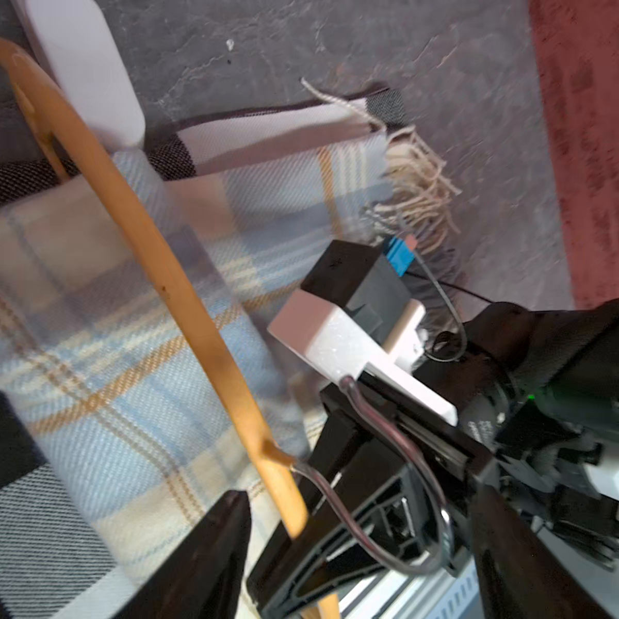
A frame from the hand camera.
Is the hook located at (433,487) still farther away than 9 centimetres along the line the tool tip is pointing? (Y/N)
N
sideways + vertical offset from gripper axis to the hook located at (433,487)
right 3.1 centimetres, down 4.4 centimetres
